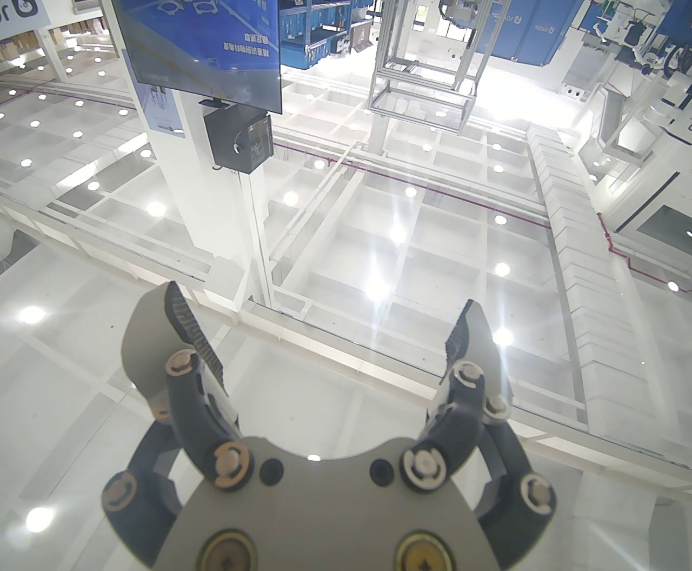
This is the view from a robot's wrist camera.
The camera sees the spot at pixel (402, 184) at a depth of 4.75 m.
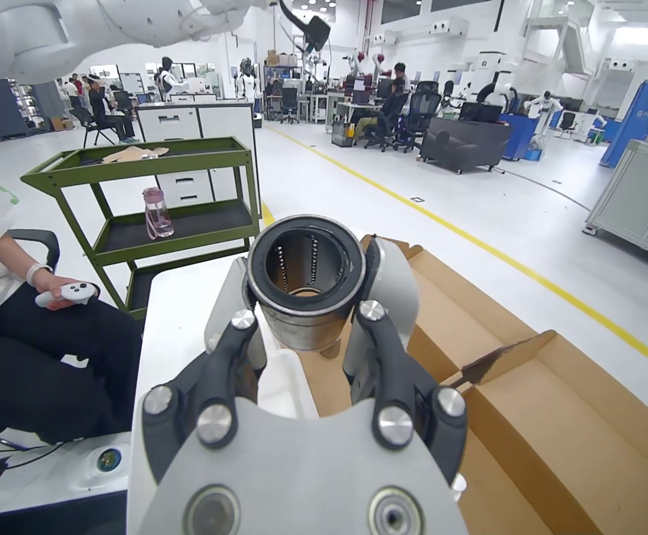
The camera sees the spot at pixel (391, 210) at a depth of 2.13 m.
